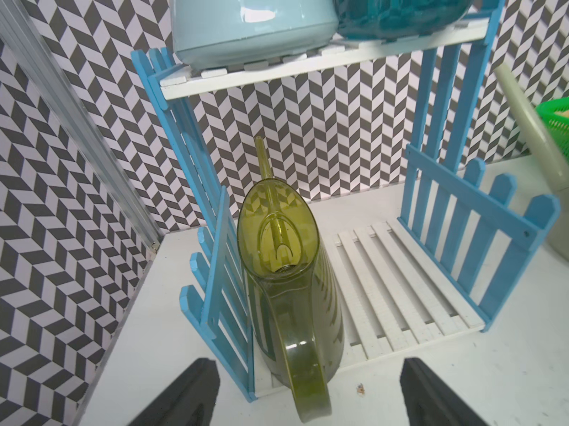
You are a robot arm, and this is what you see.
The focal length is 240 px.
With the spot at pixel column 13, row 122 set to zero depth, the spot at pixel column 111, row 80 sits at eighty millimetres.
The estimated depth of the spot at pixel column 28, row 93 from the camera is three hundred sixty-seven millimetres.
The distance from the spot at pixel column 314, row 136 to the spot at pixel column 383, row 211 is two hundred three millimetres.
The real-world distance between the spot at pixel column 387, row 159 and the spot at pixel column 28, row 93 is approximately six hundred forty-five millimetres.
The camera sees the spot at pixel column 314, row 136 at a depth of five hundred eight millimetres.
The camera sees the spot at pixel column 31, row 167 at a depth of three hundred forty-seven millimetres.
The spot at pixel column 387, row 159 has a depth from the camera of five hundred fifty-two millimetres.
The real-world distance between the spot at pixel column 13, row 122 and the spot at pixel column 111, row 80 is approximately one hundred forty-six millimetres.
